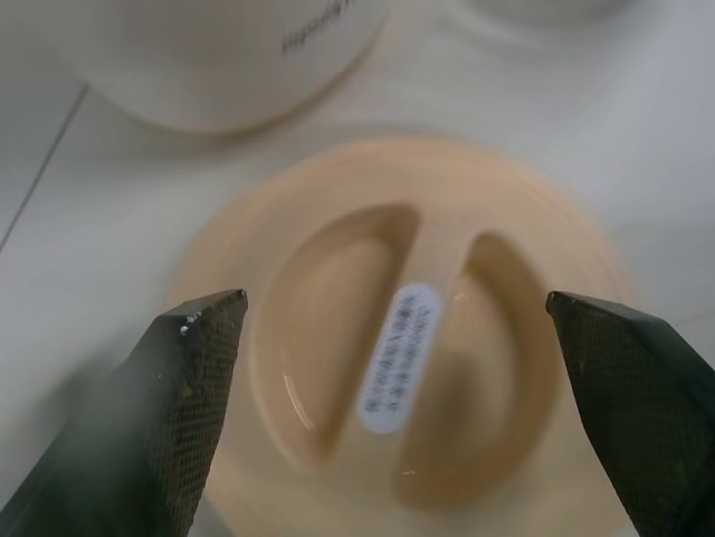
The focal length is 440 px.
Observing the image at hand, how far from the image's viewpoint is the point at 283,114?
15.9 cm

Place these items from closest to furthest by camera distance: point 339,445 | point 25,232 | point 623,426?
point 623,426, point 339,445, point 25,232

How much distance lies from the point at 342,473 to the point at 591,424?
0.202ft

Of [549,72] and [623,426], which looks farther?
[549,72]

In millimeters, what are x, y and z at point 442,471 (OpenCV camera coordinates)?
(23, 54, 117)

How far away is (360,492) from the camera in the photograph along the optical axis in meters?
0.112

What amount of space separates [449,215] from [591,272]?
0.048 m

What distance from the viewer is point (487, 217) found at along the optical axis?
12.8cm

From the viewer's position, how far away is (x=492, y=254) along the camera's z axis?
12.7cm

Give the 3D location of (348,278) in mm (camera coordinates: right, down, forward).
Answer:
(-3, 3, 132)

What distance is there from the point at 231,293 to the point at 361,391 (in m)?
0.044

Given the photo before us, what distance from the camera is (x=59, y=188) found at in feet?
0.551

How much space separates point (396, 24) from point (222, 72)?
0.265ft

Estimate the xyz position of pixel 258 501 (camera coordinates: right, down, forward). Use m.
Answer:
(-0.026, 0.061, 0.114)

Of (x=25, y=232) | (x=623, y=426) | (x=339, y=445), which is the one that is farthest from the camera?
(x=25, y=232)

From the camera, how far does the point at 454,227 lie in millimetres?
126

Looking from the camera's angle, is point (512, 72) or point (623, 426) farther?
point (512, 72)

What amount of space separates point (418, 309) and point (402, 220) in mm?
28

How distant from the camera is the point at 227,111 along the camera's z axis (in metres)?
0.145

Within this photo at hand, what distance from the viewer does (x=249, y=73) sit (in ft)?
0.442

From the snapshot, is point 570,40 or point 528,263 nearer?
point 528,263

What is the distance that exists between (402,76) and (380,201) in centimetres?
6.6

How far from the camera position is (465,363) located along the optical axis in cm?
12.6
